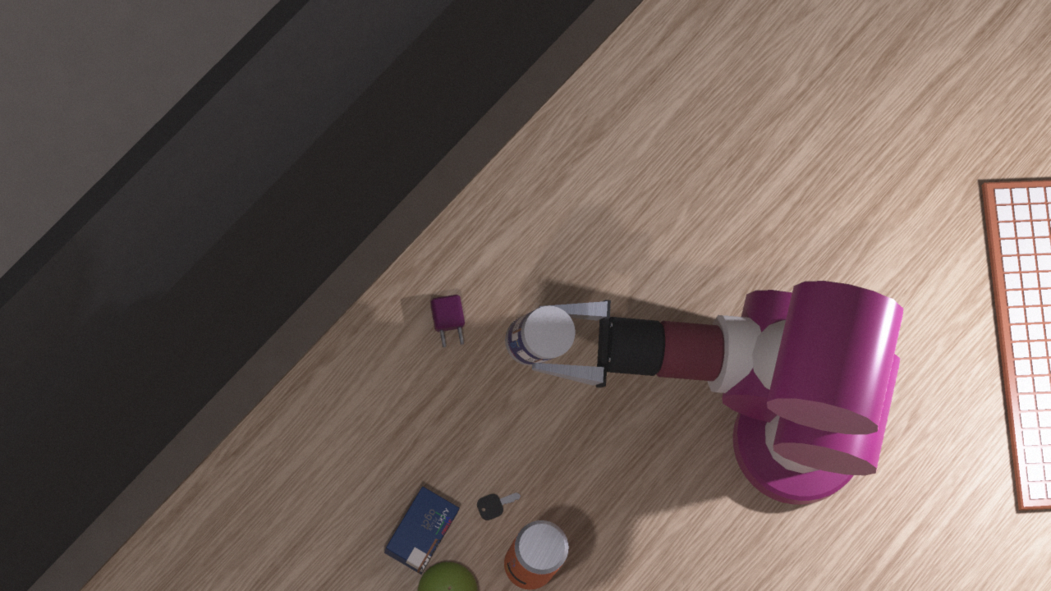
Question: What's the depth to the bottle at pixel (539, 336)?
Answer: 2.30 m

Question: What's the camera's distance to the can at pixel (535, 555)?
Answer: 2.32 m

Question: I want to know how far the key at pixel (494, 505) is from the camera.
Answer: 2.46 m

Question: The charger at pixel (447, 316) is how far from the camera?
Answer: 2.49 m

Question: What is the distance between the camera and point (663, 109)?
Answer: 2.59 m

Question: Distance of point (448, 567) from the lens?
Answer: 2.40 m

